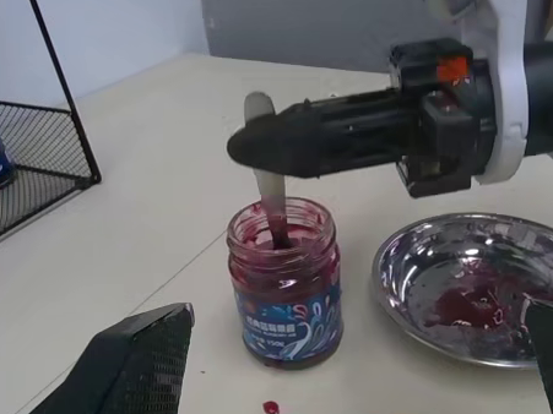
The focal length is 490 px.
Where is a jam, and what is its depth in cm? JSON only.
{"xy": [288, 294], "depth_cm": 22.8}
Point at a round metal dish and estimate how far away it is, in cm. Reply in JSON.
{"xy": [451, 255], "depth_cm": 32.4}
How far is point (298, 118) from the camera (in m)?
0.193
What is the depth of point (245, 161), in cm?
20.7
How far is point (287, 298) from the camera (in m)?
0.229
